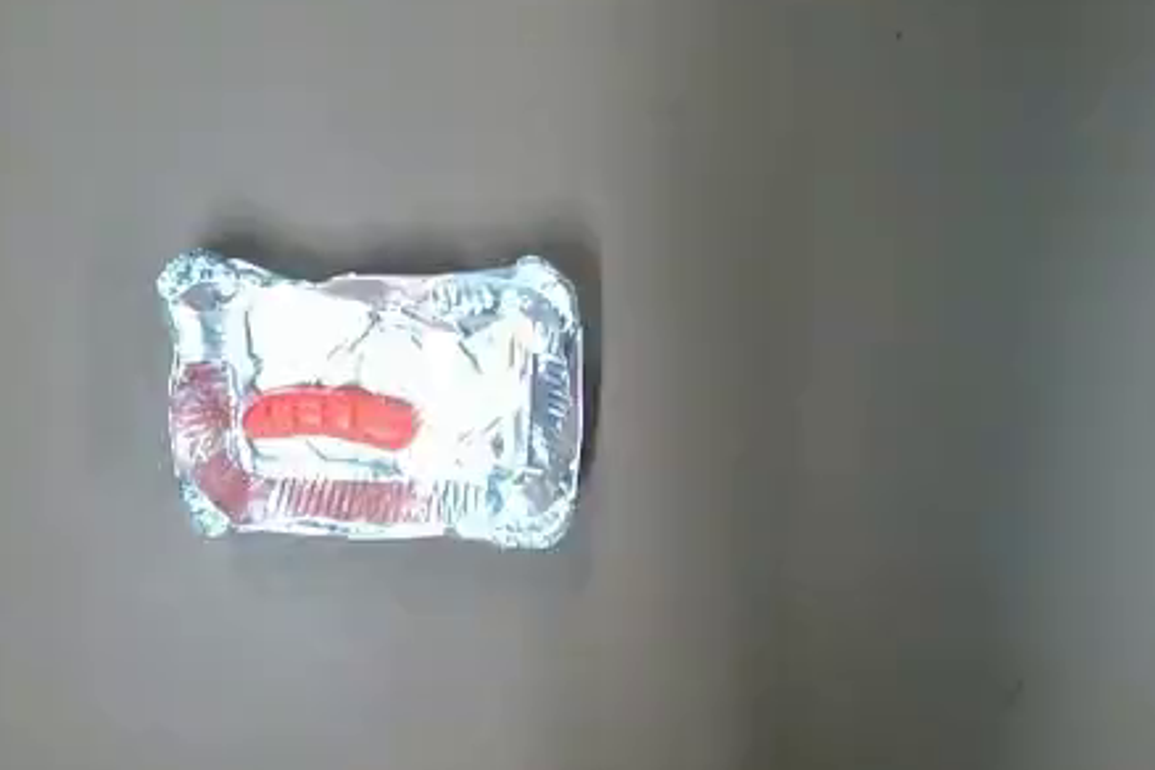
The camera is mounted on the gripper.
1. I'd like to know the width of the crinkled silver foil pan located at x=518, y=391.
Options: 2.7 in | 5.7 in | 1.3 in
5.7 in
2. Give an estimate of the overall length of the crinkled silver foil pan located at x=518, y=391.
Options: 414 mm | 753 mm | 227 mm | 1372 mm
227 mm
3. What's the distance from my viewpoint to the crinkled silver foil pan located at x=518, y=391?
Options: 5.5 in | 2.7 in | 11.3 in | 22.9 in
22.9 in
